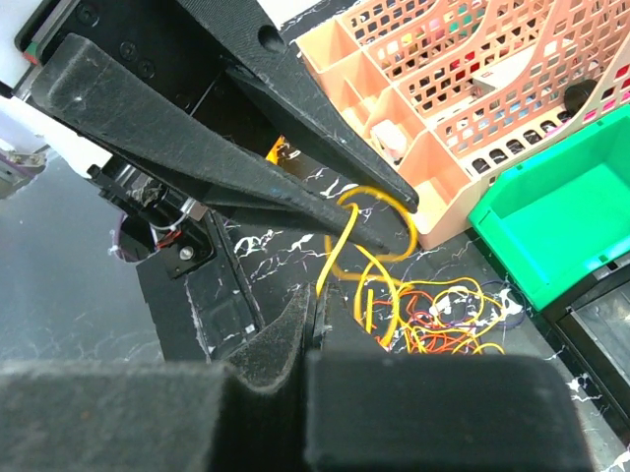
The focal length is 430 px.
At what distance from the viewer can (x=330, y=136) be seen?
0.152m

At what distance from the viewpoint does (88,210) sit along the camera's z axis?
689 mm

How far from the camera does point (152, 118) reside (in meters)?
0.133

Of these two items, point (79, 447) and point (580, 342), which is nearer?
point (79, 447)

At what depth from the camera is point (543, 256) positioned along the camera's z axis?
430 millimetres

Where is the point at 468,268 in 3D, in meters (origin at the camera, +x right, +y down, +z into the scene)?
(0.166, 0.036, 0.452)

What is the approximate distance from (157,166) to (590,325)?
0.408 metres

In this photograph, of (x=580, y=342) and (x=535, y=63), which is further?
(x=535, y=63)

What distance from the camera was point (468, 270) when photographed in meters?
0.451

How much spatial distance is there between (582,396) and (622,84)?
0.454 meters

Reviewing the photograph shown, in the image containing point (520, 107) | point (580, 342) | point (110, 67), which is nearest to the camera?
point (110, 67)

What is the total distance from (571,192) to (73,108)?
47.8 cm

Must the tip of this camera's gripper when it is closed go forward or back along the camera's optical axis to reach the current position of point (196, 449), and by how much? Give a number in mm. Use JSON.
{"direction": "back", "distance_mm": 115}

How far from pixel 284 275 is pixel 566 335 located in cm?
30.6

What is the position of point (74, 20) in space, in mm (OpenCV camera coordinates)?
(-68, -61, 125)

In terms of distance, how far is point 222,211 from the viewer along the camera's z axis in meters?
0.197

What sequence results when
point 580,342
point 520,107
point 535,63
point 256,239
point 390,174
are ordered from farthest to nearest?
point 256,239
point 520,107
point 535,63
point 580,342
point 390,174

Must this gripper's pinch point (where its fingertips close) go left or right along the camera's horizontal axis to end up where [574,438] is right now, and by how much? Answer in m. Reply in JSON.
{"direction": "right", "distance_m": 0.017}

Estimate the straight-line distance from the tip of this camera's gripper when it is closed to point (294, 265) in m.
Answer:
0.374

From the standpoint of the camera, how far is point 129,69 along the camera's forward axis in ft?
0.458

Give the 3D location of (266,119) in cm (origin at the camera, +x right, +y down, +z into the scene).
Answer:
(-2.1, -5.0, 18.5)

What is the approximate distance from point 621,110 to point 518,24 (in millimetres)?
171

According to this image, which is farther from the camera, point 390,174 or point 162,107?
point 390,174

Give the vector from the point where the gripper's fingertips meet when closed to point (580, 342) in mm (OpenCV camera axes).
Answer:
(229, 74, 205)

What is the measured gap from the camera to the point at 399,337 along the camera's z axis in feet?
1.451

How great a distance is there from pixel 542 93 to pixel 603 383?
319 mm

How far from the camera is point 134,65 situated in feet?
0.458
